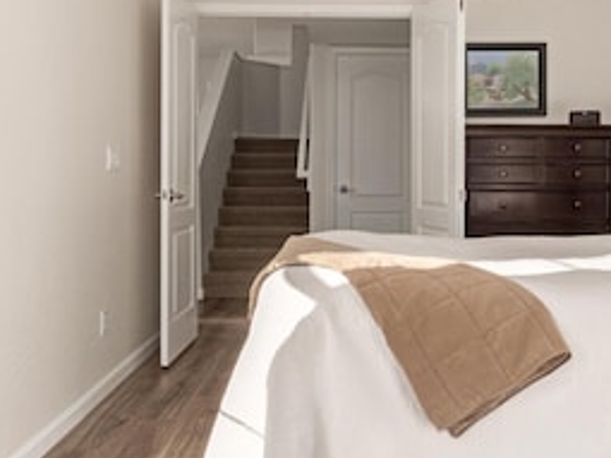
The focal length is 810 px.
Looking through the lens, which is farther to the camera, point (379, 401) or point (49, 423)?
point (49, 423)

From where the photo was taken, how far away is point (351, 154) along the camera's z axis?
24.5ft

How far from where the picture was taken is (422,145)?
484 cm

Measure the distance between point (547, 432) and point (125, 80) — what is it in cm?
313

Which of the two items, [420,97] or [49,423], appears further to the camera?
[420,97]

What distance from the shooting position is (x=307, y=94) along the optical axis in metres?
7.40

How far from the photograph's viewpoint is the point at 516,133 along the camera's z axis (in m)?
4.54

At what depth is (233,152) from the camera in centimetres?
856

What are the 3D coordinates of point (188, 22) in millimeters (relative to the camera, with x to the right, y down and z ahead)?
(-676, -1203, 4669)

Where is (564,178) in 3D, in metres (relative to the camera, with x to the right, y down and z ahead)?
(1.49, -0.29, 4.56)

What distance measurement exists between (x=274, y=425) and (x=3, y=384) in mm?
1342

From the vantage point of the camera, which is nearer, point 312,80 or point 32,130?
point 32,130

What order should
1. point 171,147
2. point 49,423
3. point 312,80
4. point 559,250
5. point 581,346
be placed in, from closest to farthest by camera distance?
point 581,346
point 559,250
point 49,423
point 171,147
point 312,80

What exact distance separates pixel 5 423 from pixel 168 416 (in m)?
0.89

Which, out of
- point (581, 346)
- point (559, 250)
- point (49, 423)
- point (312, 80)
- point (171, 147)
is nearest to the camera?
point (581, 346)

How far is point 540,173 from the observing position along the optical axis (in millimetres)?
4565

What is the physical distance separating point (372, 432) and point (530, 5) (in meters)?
3.96

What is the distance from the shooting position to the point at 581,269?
210cm

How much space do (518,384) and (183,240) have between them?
3.17m

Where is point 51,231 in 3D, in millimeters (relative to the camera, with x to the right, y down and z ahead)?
(-976, 2, 3201)

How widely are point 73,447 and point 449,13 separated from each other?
2876 mm

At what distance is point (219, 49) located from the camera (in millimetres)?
8336

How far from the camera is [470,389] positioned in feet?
5.83
